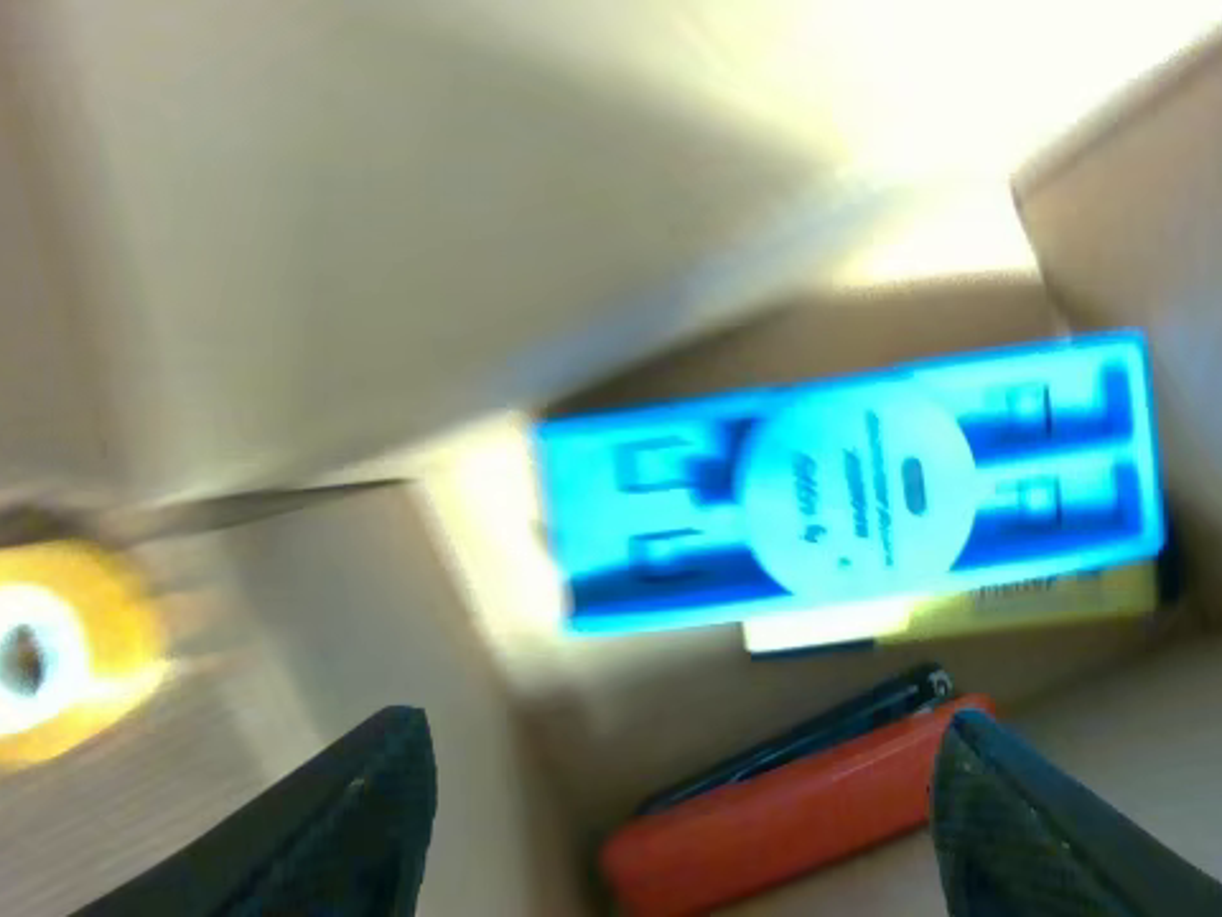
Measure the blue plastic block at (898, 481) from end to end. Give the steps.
Real size ~ 14.4 cm
Edges: (553, 536), (1154, 442)
Apparent size = sqrt((1154 - 553)**2 + (536 - 442)**2) = 608 px
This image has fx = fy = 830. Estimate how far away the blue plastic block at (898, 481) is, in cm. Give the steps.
Distance = focal length * real size / apparent size = 830 * 14.4 / 608 = 19.7 cm
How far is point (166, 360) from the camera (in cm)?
22.5
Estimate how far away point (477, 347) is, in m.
0.225
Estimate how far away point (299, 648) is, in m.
0.144
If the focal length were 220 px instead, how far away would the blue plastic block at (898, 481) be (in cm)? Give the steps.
Distance = focal length * real size / apparent size = 220 * 14.4 / 608 = 5.2 cm
